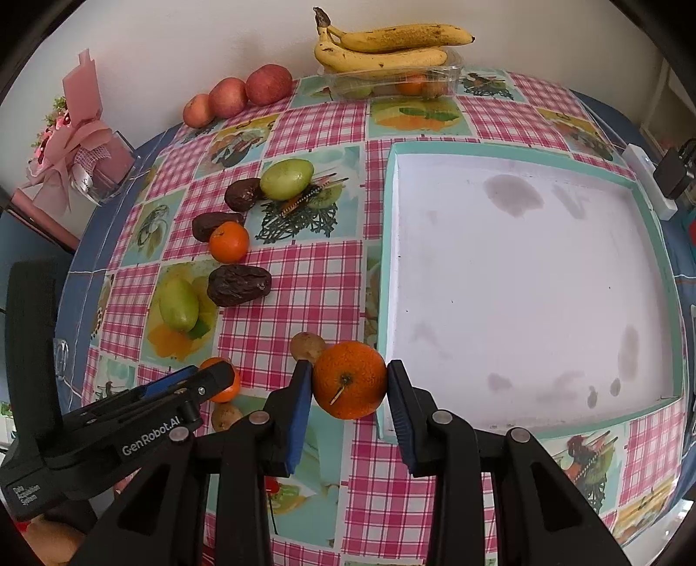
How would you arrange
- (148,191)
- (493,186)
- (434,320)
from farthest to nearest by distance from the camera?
1. (148,191)
2. (493,186)
3. (434,320)

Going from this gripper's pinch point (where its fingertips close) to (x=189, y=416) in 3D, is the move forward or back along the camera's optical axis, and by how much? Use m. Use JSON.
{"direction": "back", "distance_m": 0.036}

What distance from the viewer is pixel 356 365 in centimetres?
10.4

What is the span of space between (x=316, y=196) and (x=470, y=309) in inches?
6.31

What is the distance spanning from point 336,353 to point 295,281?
105mm

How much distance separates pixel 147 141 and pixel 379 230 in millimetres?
656

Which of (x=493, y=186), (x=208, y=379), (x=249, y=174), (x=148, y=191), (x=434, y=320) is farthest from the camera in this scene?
(x=148, y=191)

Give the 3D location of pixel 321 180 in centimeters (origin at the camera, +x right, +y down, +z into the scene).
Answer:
(-2.4, -11.1, 23.2)

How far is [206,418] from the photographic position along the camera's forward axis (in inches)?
6.96

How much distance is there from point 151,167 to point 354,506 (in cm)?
57.5

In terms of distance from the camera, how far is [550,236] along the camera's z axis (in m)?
0.16

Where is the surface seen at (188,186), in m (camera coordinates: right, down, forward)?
(-0.209, -0.148, 0.284)

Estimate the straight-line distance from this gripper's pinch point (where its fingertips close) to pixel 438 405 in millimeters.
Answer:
66

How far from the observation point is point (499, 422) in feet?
0.45

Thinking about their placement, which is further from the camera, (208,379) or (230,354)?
(230,354)

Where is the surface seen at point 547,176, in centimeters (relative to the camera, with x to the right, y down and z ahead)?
(18.5, -11.3, 17.6)

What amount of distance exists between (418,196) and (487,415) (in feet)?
0.56

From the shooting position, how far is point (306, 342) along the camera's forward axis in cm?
16.2

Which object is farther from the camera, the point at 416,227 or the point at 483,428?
the point at 416,227

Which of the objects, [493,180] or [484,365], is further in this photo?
[493,180]

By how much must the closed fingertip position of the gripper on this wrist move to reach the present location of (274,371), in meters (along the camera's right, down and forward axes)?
(-0.052, 0.015, 0.051)

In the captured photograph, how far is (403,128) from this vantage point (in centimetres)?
22.7

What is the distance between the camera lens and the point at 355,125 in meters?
0.24

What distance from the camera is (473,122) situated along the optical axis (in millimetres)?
214

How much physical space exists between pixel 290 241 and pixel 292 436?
0.568 ft

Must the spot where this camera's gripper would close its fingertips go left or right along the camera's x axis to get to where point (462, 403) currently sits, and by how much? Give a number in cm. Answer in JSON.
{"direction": "right", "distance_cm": 7.0}

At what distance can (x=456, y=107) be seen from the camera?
231 mm
